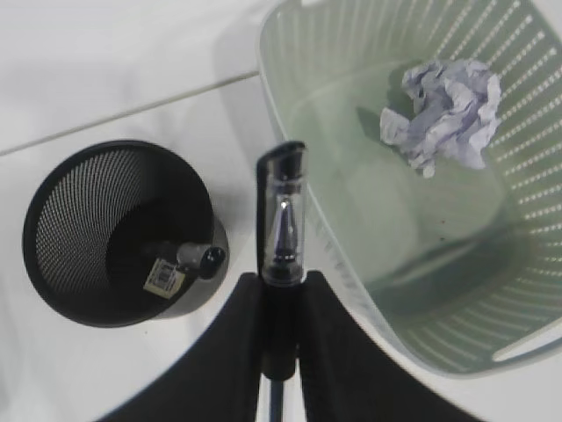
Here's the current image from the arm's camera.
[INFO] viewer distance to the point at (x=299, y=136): 12.0 inches
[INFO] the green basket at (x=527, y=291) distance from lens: 10.3 inches
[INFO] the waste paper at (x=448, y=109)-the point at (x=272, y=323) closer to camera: the point at (x=272, y=323)
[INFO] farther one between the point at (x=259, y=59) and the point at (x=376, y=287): the point at (x=376, y=287)
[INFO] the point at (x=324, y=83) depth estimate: 12.3 inches
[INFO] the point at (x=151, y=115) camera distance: 12.2 inches
